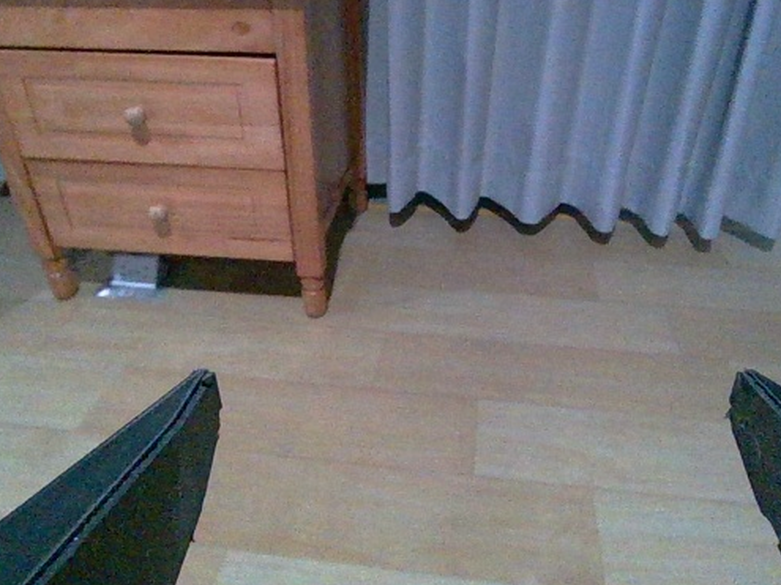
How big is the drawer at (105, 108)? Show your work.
Physical size ≈ 36.7 cm
Opposite edges: (5, 105), (278, 114)
Size in pixels = √((278 - 5)² + (114 - 105)²) = 273 px
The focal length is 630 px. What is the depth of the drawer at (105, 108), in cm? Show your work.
Distance = focal length · physical size / size in pixels = 630 · 36.7 / 273 = 84.7 cm
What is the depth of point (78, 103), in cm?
80.7
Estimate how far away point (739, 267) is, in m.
1.160
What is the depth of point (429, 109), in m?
1.048
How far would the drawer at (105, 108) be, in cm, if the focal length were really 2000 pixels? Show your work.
Distance = focal length · physical size / size in pixels = 2000 · 36.7 / 273 = 268.9 cm
